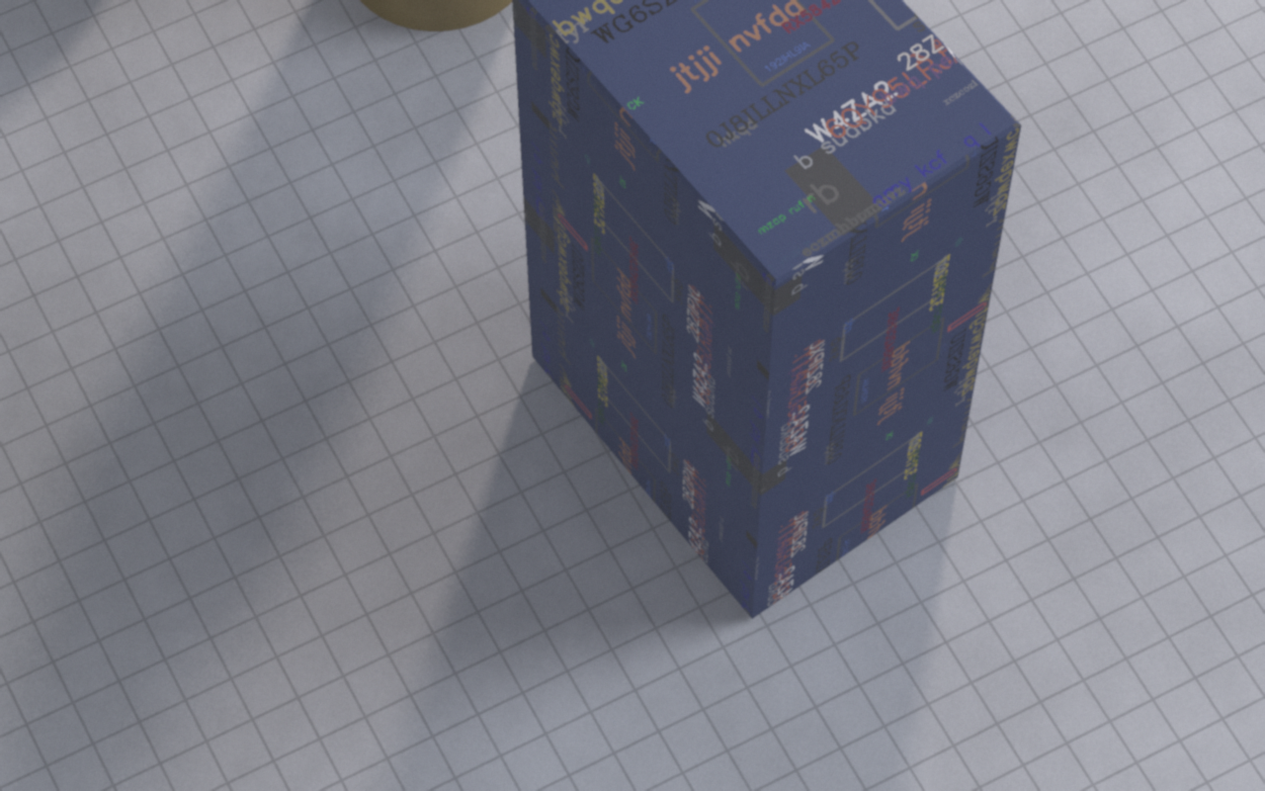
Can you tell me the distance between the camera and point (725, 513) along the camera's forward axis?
2.550 ft

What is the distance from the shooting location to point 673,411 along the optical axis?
768 millimetres

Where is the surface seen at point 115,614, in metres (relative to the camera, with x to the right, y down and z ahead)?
(-0.122, 0.052, 0.807)

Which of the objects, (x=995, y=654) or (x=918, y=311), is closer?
(x=918, y=311)

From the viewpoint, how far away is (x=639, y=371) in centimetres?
77.3

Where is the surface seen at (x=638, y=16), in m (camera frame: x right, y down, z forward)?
(0.001, -0.078, 0.699)

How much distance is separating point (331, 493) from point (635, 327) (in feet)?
0.346

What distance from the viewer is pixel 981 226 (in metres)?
0.714

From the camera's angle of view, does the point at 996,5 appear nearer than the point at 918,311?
No

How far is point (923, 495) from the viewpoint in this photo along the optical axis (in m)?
0.817

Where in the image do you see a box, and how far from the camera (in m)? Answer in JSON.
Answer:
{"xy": [761, 260], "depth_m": 0.671}

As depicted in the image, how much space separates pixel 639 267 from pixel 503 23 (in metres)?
0.174

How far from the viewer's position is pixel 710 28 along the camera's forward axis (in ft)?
2.287

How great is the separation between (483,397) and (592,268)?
0.085 metres

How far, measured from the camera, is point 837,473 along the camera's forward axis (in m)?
0.769

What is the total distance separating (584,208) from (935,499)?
133mm

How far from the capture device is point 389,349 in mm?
841

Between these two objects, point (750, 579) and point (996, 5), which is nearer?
point (750, 579)
